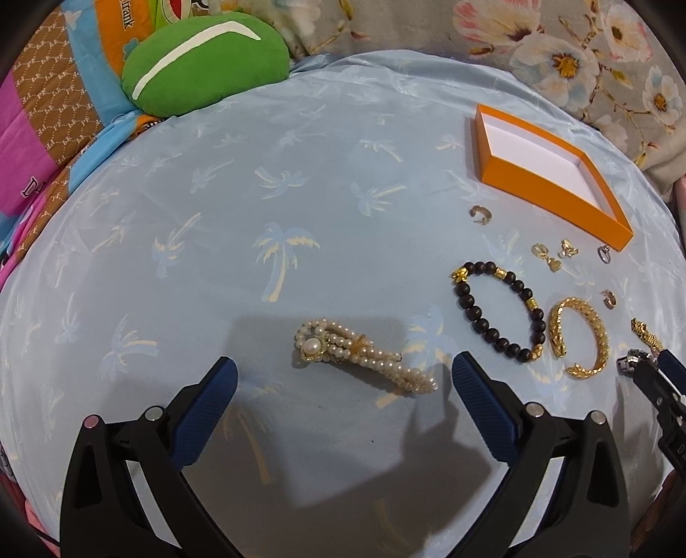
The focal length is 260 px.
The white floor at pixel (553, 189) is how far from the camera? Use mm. about 179 mm
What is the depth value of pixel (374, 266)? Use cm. about 15.2 cm
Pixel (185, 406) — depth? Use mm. about 69 mm
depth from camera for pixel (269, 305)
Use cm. about 13.7 cm
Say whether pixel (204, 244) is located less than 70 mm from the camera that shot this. no
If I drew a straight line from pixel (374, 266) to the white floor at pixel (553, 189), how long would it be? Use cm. about 19.9 cm
